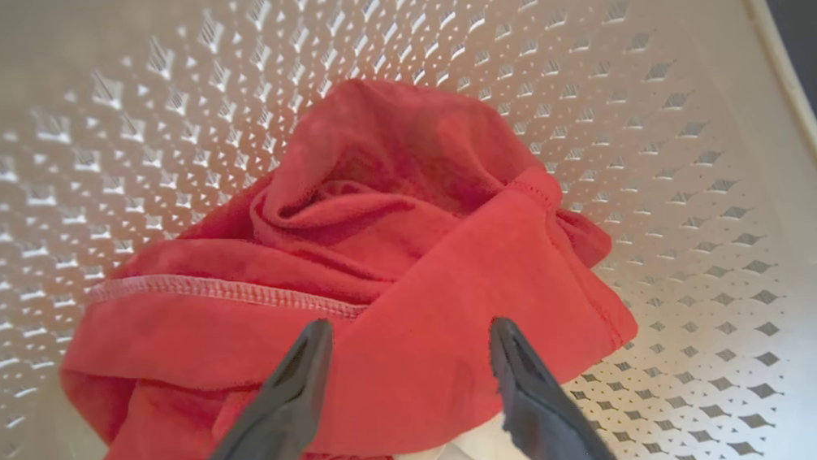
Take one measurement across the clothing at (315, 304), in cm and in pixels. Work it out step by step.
True size ≈ 12.1 cm
Edge pixels: (226, 203), (439, 445)
Size in pixels = √((439 - 226)² + (445 - 203)²) = 322 px
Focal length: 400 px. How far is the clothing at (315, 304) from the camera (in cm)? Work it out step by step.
Depth = focal length · true size / size in pixels = 400 · 12.1 / 322 = 15.0 cm
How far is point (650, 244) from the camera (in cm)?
19.0
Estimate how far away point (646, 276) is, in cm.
20.1
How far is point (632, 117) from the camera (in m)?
0.16
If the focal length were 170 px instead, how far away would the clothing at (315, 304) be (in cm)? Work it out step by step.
Depth = focal length · true size / size in pixels = 170 · 12.1 / 322 = 6.4 cm
